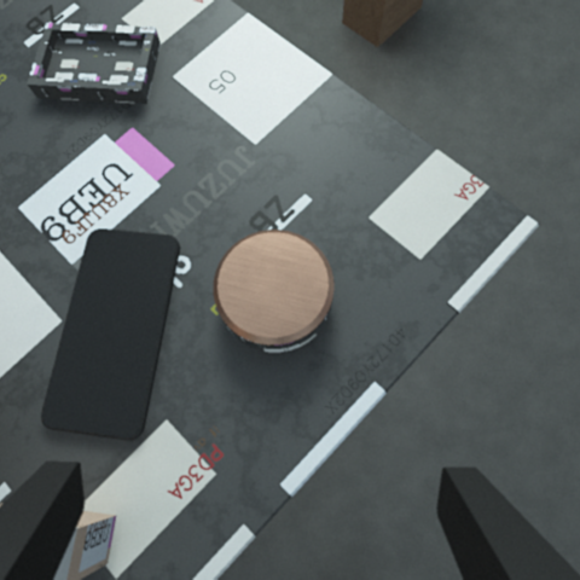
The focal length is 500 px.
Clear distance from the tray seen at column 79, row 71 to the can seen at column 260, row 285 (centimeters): 17.2 cm
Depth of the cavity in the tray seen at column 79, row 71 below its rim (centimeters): 1.1 cm
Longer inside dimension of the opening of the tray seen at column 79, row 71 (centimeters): 8.9 cm
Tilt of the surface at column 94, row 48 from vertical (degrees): 90 deg
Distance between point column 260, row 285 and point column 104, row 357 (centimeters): 12.8 cm
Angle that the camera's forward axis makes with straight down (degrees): 18 deg
